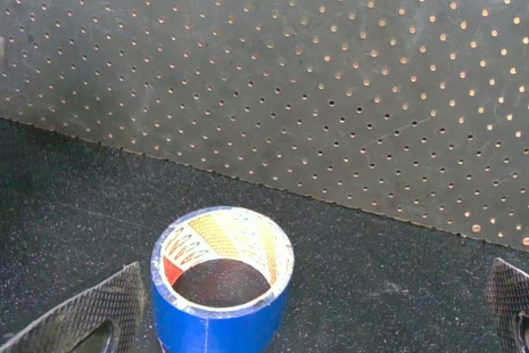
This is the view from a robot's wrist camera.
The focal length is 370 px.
> Relative to the tape roll, is a rightward gripper move in the camera view a move toward or away from it?
Away from.
> To slide the pegboard at (446, 96) toward the centre of the photo, which side of it should you push on, right or left?
Right.
> Should the operator aim the camera further left or right to frame the pegboard at (446, 96) in the middle?
Right.
